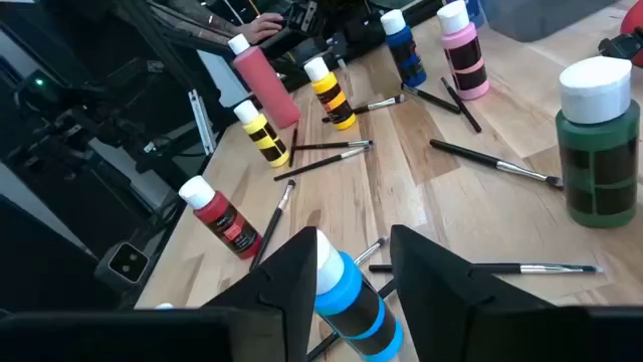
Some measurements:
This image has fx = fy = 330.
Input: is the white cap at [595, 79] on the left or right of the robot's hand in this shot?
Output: right
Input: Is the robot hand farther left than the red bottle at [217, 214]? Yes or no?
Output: no
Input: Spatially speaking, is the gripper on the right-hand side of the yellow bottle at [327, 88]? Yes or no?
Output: yes
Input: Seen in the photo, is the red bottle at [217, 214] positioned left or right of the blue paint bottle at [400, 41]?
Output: left
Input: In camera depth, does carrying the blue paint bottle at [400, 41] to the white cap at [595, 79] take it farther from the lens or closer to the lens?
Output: closer
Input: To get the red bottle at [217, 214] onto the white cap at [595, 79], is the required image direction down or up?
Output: up
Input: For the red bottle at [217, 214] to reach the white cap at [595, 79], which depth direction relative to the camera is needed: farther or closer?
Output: closer
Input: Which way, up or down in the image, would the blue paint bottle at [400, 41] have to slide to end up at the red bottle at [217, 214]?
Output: down
